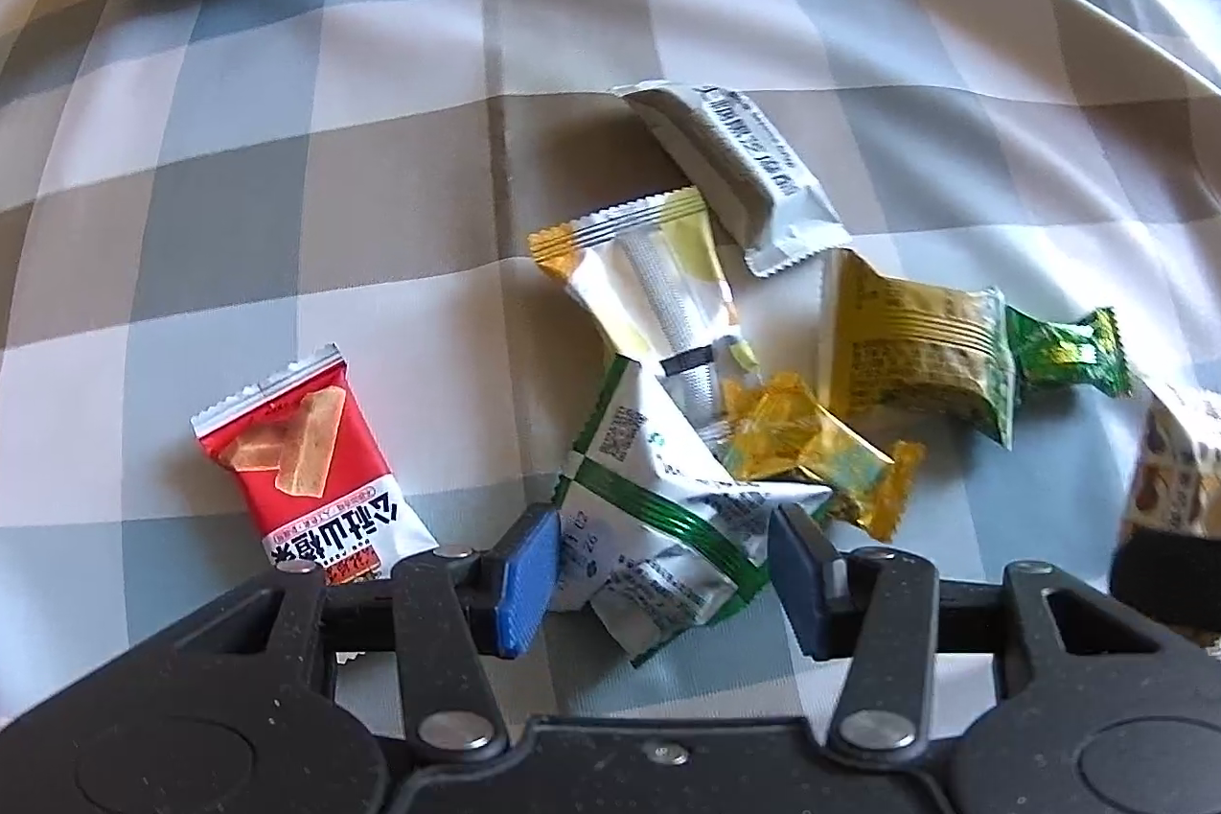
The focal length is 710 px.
Operator: To put a marker next to the white printed packet seen at (729, 150) on the side nearest the red wafer packet seen at (304, 456), should it go on the right or left of the white printed packet seen at (729, 150) in the photo?
Robot: Left.
Operator: Cropping away the lower part of the picture bit by bit, which of the white printed packet seen at (729, 150) or the red wafer packet seen at (304, 456) is the last to remain?
Robot: The white printed packet.
Operator: Which way should the camera pan to bring the red wafer packet seen at (304, 456) to the centre of the view, right or left?
Robot: Left.
